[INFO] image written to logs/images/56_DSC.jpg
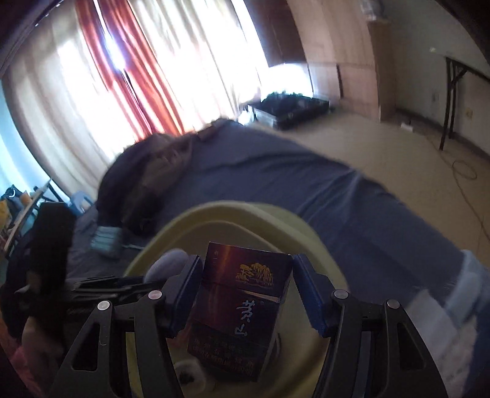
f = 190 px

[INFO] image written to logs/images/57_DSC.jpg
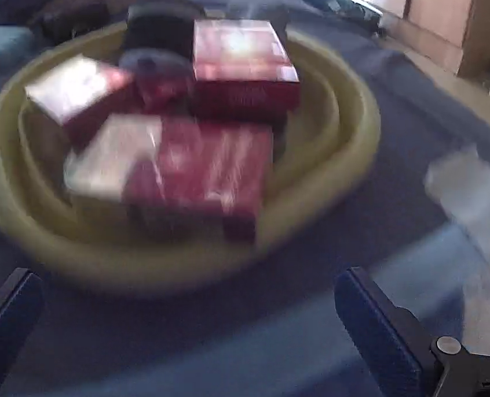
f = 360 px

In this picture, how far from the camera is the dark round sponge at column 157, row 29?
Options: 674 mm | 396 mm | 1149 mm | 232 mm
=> 232 mm
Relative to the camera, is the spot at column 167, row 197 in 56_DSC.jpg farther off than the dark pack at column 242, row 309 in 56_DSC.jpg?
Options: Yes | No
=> Yes
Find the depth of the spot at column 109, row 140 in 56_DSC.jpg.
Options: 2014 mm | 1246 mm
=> 1246 mm
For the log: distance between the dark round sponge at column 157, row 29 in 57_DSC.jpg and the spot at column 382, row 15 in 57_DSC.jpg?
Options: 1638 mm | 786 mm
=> 1638 mm
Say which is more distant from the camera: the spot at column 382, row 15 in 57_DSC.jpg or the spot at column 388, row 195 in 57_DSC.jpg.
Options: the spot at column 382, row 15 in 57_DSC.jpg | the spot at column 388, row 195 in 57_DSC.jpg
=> the spot at column 382, row 15 in 57_DSC.jpg
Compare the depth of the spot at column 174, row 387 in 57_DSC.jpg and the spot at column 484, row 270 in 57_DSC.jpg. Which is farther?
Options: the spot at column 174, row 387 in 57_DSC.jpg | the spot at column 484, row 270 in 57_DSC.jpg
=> the spot at column 484, row 270 in 57_DSC.jpg
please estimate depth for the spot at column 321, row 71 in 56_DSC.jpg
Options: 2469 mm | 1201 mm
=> 1201 mm
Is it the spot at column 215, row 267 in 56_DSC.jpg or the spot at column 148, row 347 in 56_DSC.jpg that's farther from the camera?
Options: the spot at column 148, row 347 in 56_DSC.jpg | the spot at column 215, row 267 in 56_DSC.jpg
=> the spot at column 215, row 267 in 56_DSC.jpg
